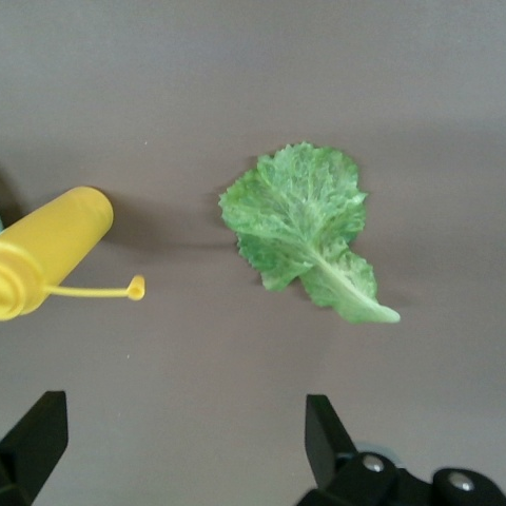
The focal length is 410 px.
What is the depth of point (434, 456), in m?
0.44
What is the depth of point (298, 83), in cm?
30.4
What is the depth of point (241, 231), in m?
0.33
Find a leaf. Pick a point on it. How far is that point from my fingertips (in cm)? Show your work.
Where the fingertips would meet: at (189, 403), depth ≈ 16.4 cm
Leaf: at (305, 227), depth ≈ 32.8 cm
Ahead = object depth - fingertip depth = 32.8 - 16.4 = 16.4 cm
Right of the fingertips ≈ 8.2 cm
Down from the fingertips ≈ -8.2 cm
Total distance = √(ahead² + right² + down²) = √(16.4² + 8.2² + (-8.2)²) = 20.1 cm
